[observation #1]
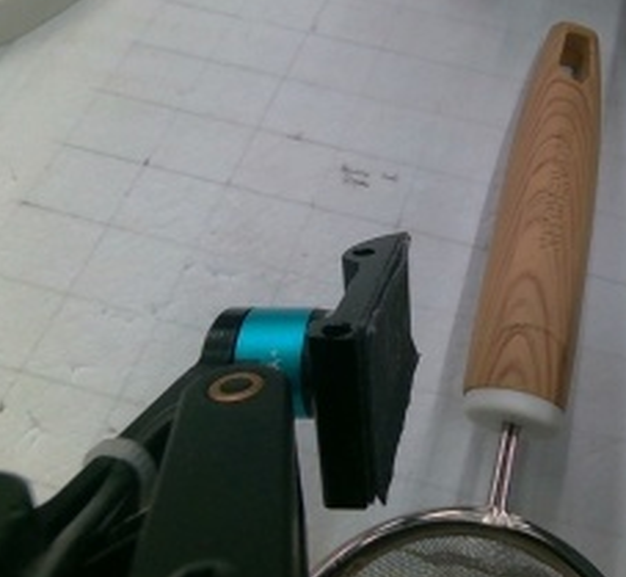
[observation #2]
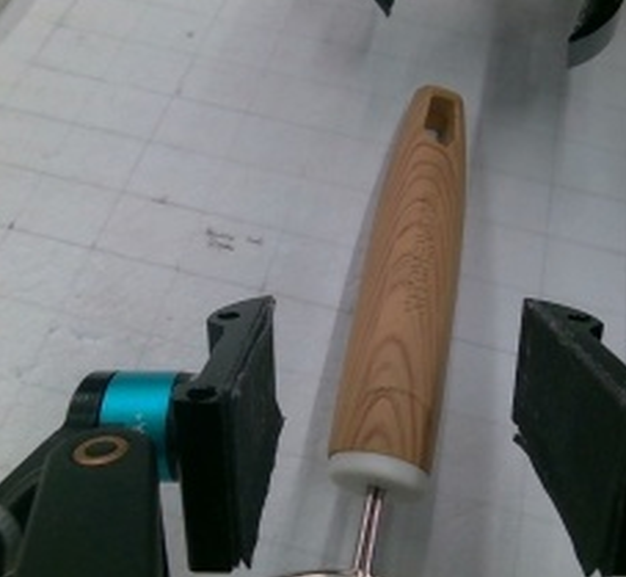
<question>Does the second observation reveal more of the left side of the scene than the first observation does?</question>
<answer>no</answer>
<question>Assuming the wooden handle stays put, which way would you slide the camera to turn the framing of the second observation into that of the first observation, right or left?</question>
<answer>left</answer>
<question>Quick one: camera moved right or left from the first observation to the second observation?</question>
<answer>right</answer>
